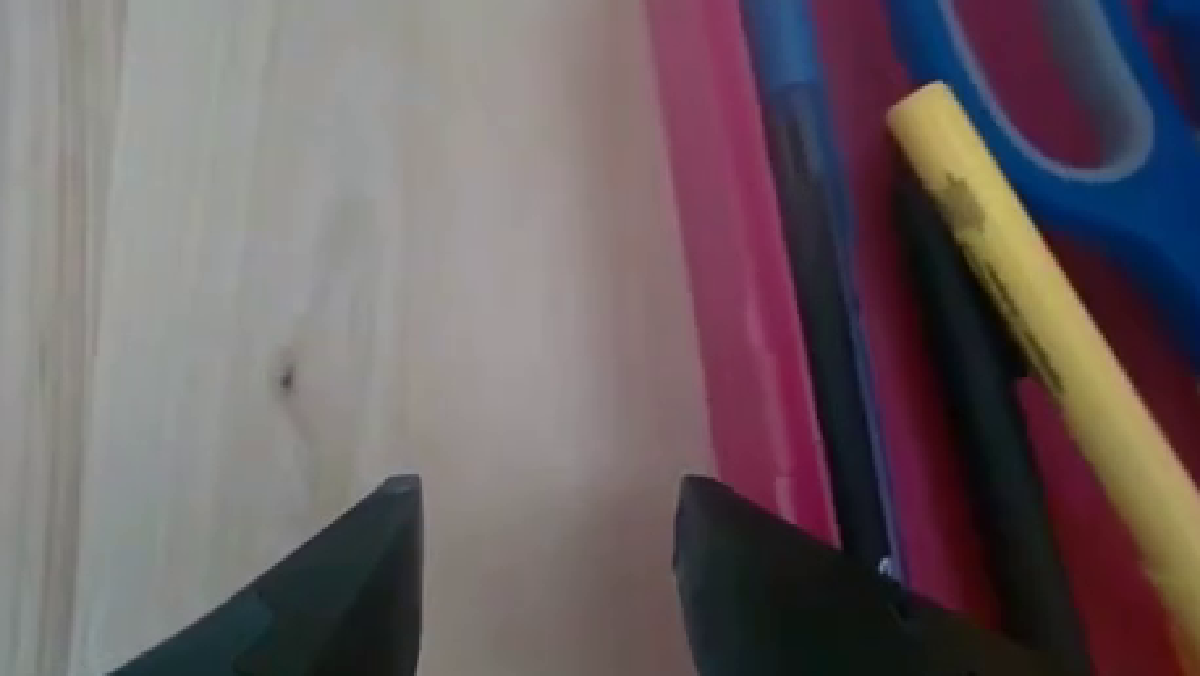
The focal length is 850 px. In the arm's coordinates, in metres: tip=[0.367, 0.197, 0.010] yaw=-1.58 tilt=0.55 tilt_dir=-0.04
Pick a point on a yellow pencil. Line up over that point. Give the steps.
Yellow pencil: pixel (1072, 394)
Spot straight below the gripper: (552, 515)
Offset right in the picture ≈ 0.067 m
Offset up in the picture ≈ 0.016 m
Picture right, in the arm's axes = (cos(yaw), sin(yaw)) = (cos(-1.58), sin(-1.58)) = (-0.009, -1.000)
Picture up, in the arm's axes = (-sin(yaw), cos(yaw)) = (1.000, -0.009)
Move = offset right × picture right + offset up × picture up = 0.067 × (-0.009, -1.000) + 0.016 × (1.000, -0.009) = (0.015, -0.067) m
New position = tip + move = (0.367, 0.197) + (0.015, -0.067) = (0.382, 0.130) m
Distance to move = √(0.015² + (-0.067)²) = 0.069 m
Lined up before moving (within 0.02 m)? 0.069 ≥ 0.02, so no
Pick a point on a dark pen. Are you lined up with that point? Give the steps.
Dark pen: pixel (826, 344)
Spot straight below the gripper: (552, 515)
Offset right in the picture ≈ 0.036 m
Offset up in the picture ≈ 0.022 m
Picture right, in the arm's axes = (cos(yaw), sin(yaw)) = (cos(-1.58), sin(-1.58)) = (-0.009, -1.000)
Picture up, in the arm's axes = (-sin(yaw), cos(yaw)) = (1.000, -0.009)
Move = offset right × picture right + offset up × picture up = 0.036 × (-0.009, -1.000) + 0.022 × (1.000, -0.009) = (0.022, -0.036) m
New position = tip + move = (0.367, 0.197) + (0.022, -0.036) = (0.389, 0.161) m
Distance to move = √(0.022² + (-0.036)²) = 0.042 m
Lined up (within 0.02 m)? 0.042 ≥ 0.02, so no
